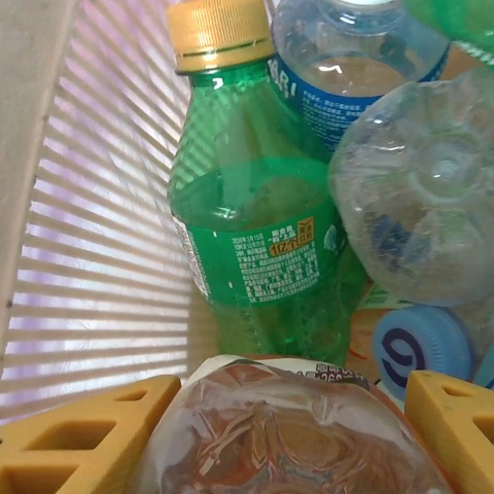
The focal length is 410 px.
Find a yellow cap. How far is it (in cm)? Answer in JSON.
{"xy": [219, 36], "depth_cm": 9.7}
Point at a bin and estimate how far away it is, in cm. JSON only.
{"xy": [0, 206], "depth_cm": 8.8}
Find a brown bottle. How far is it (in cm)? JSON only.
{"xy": [288, 437], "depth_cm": 6.1}
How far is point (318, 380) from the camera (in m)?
0.070
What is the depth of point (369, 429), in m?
0.062
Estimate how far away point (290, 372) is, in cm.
7.2
